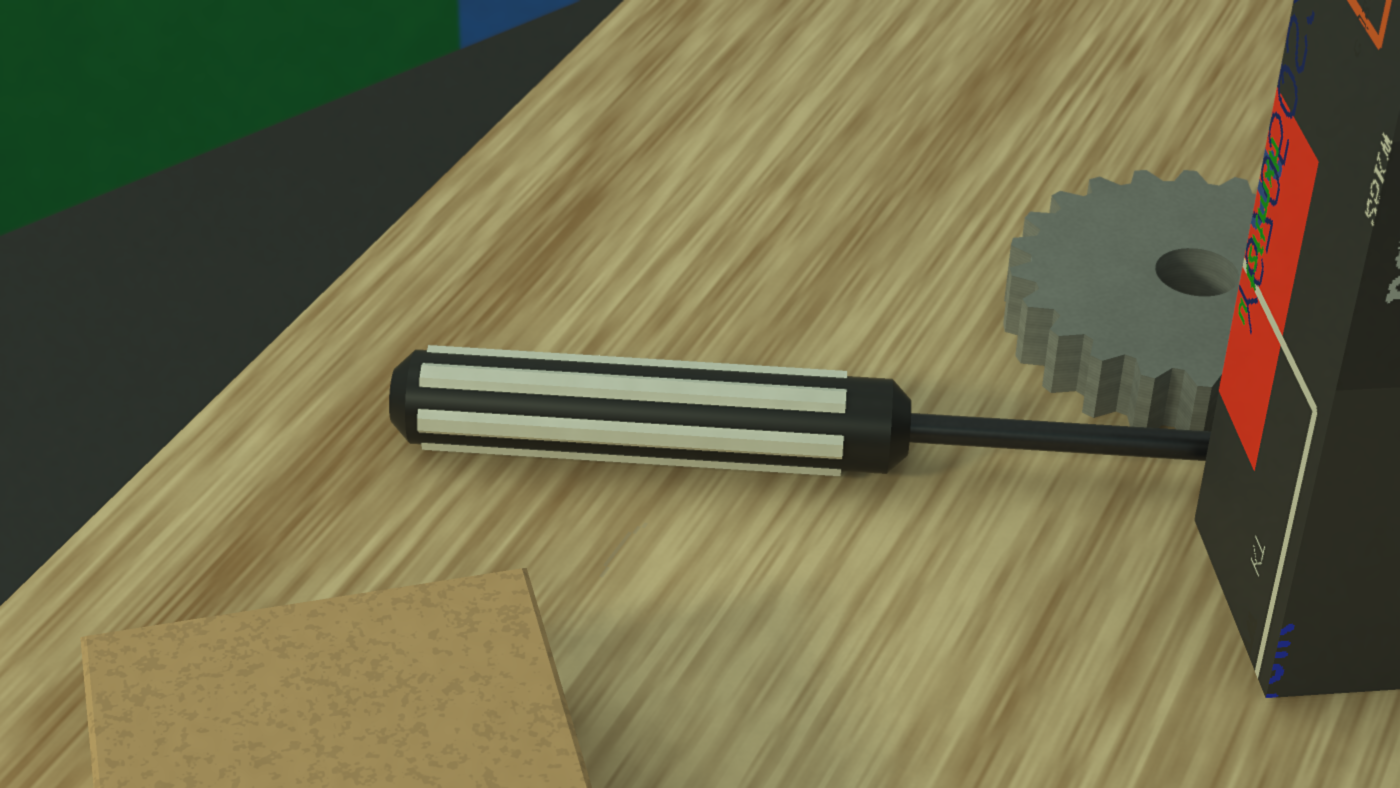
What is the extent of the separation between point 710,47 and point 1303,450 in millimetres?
190

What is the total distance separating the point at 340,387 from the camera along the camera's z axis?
0.396m

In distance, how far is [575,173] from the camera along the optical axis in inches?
17.55

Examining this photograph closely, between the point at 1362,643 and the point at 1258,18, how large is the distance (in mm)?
190

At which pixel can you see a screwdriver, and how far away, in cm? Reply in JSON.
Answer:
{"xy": [709, 415], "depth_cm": 37.3}

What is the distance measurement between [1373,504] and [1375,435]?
12 millimetres

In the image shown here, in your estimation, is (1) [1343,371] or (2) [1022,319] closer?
(1) [1343,371]

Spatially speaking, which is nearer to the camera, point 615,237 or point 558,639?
point 558,639

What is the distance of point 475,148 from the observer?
0.451 m

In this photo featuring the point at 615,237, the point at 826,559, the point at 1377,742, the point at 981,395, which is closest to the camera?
the point at 1377,742

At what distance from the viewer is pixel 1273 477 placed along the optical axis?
0.336 meters

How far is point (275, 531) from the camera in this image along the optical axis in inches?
14.51

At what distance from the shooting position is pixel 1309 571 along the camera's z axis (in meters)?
0.330

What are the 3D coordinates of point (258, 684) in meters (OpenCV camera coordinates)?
(-0.055, 0.036, 0.311)

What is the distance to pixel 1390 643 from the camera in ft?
1.117

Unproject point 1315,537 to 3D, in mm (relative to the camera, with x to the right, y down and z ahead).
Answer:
(81, 19, 326)

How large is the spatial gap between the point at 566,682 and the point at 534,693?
3.5 cm

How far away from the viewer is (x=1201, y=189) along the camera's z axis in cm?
42.5
